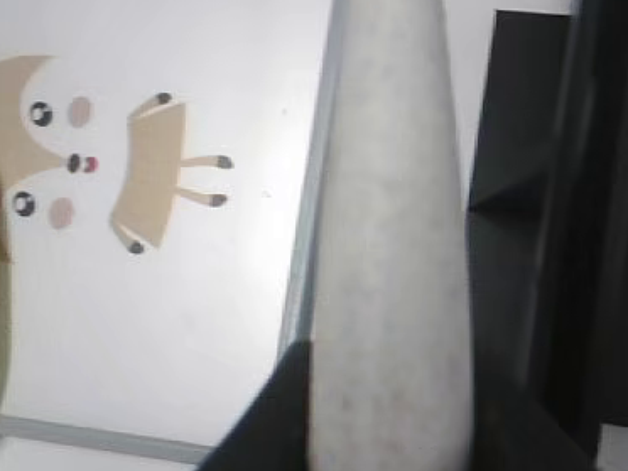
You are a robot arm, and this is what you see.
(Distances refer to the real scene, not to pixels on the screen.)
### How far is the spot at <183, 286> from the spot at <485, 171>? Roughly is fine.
They're about 5 in apart.

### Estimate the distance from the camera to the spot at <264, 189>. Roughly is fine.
13 in, roughly.

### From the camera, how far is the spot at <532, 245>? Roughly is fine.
Looks like 12 in.

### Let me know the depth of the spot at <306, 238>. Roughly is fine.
Its depth is about 13 in.

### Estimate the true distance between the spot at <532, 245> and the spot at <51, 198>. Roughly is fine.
Just about 8 in.

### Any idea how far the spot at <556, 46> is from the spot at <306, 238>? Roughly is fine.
~5 in

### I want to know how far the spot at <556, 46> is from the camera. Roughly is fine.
Close to 12 in.

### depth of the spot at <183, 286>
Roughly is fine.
About 14 in from the camera.

